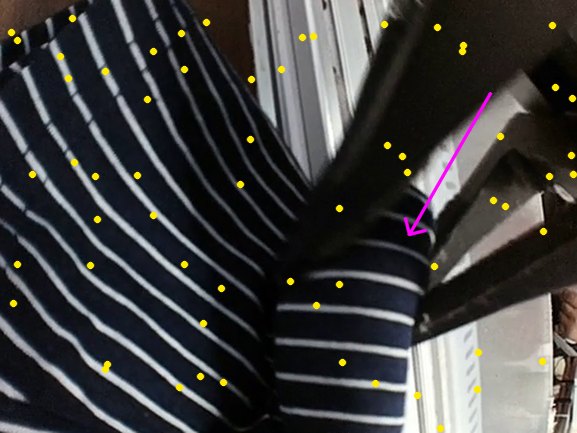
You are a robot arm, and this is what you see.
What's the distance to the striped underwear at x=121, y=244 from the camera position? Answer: 7.5 cm
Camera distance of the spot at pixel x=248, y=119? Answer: 10.4 cm
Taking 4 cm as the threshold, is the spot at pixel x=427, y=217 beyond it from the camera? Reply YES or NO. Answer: YES
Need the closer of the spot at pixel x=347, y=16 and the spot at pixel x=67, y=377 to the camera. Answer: The spot at pixel x=67, y=377
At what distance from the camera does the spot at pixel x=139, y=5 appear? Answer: 8.1 cm
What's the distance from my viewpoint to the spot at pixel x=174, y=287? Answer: 8.1 cm
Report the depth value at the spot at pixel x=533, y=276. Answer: 6.2 cm
